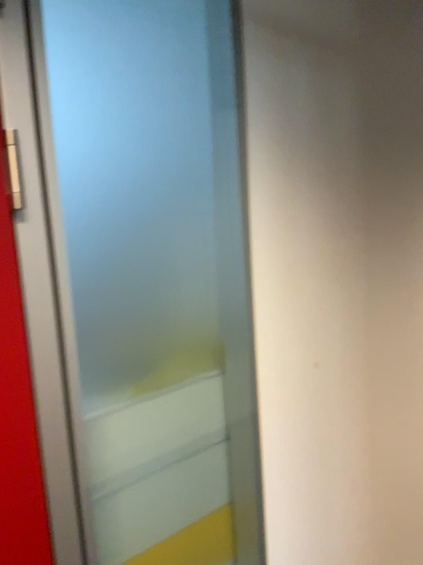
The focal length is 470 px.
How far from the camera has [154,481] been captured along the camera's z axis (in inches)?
42.3

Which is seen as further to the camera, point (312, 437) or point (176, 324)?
point (312, 437)

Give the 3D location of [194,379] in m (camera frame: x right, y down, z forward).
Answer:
(-0.04, 0.25, 1.15)

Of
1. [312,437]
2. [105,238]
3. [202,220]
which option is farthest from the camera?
[312,437]

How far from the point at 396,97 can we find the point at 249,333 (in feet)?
3.07

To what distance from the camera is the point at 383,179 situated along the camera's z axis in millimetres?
1504

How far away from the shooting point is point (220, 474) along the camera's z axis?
123 cm

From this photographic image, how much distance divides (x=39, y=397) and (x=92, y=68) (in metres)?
0.62

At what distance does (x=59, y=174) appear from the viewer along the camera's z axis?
0.88 metres

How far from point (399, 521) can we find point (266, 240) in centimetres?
127

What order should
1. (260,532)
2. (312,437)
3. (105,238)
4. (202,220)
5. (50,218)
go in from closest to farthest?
(50,218), (105,238), (202,220), (260,532), (312,437)

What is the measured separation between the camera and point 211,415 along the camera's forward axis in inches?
46.1

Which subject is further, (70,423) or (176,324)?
(176,324)

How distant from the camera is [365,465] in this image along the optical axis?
4.96 ft

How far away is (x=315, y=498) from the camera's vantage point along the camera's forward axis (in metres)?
1.32

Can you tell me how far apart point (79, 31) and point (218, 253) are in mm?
545

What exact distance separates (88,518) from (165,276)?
20.1 inches

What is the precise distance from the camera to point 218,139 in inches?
43.5

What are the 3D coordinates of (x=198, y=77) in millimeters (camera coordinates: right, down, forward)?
(-28, -450, 1076)

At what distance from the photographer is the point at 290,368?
1225 millimetres

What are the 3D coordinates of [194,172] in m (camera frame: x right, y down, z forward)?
(-0.04, -0.24, 1.10)

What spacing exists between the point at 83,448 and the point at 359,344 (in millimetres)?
871

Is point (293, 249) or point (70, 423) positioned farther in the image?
point (293, 249)
